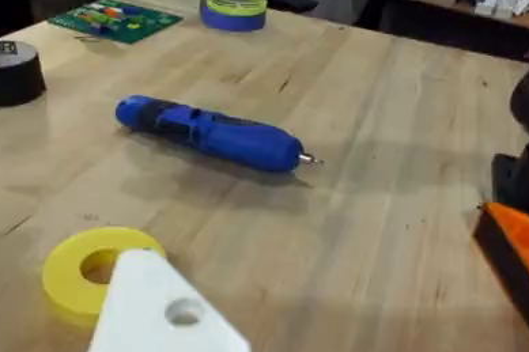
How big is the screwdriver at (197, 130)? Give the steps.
Actual size ≈ 22.4 cm
Edges: (116, 110), (320, 161)
Size in pixels = √((320 − 116)² + (161 − 110)²) = 210 px
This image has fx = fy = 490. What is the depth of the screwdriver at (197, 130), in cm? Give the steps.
Distance = focal length × actual size ÷ size in pixels = 490 × 22.4 ÷ 210 = 52.3 cm
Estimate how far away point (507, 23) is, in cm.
162.5
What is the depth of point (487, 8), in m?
1.62
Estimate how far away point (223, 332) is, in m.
0.12
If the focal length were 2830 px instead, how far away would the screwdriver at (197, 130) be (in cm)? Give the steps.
Distance = focal length × actual size ÷ size in pixels = 2830 × 22.4 ÷ 210 = 301.9 cm
